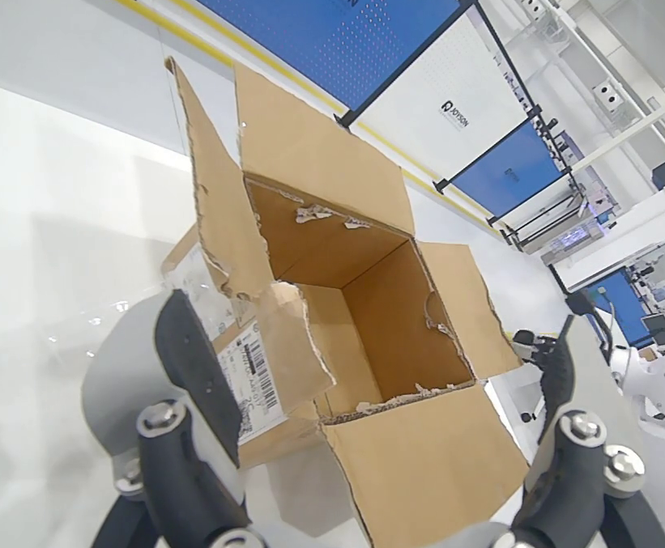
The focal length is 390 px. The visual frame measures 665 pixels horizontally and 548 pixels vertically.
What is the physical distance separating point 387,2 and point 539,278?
3895 millimetres

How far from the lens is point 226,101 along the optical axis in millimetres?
1959

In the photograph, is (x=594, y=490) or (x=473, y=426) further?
(x=473, y=426)

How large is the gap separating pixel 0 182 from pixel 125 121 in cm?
121.1

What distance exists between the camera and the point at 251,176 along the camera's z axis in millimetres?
372

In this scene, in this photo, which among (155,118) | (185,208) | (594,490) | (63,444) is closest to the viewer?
(594,490)

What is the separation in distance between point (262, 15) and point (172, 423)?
2.497m

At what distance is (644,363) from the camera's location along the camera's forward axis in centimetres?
49.5

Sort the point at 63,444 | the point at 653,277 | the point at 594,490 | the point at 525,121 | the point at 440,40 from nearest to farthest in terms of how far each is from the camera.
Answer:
the point at 594,490 < the point at 63,444 < the point at 440,40 < the point at 525,121 < the point at 653,277

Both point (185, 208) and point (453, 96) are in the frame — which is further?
point (453, 96)

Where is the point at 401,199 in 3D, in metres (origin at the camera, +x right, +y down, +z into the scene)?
(0.105, -0.113, 0.588)

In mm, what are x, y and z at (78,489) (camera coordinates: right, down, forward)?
(-192, 162, 294)

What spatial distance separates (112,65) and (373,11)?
141.1cm

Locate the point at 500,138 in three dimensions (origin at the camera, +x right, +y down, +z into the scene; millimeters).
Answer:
(1467, -1196, 3304)

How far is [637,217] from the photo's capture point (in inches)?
180.06

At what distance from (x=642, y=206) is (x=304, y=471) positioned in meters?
5.837

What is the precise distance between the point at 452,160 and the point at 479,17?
1.262 metres

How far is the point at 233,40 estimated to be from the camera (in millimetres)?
2267

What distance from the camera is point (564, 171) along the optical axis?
382.8 cm

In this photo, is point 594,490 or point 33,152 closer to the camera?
point 594,490

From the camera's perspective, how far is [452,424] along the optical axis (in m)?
0.377

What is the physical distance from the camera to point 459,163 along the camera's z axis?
352.3cm

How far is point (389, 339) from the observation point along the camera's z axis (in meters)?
0.571
